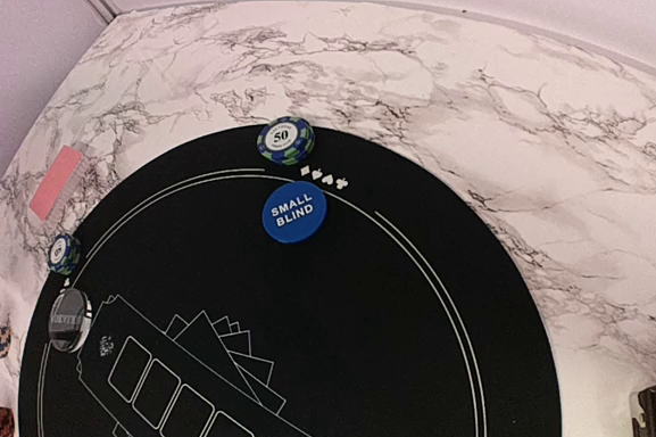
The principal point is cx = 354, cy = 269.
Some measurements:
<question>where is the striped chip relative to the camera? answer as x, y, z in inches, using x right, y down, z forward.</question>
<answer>(-2.0, -3.8, 11.1)</answer>
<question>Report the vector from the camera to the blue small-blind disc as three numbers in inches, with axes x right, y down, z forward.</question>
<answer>(-1.7, -1.6, 10.8)</answer>
